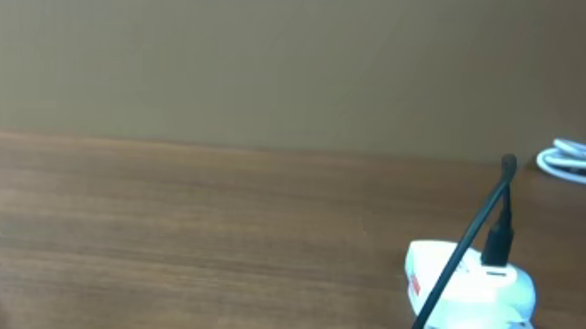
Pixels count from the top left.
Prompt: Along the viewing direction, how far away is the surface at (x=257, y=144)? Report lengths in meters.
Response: About 0.644 meters from the camera.

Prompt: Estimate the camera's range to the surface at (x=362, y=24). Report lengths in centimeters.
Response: 59.1 centimeters.

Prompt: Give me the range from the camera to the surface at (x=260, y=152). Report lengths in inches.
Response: 24.9 inches from the camera.

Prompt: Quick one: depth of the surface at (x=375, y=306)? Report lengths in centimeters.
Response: The depth is 40.9 centimeters.

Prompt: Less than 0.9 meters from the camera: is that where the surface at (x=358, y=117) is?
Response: Yep

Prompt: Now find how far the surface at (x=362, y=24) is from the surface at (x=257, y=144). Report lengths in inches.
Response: Close to 6.9 inches.

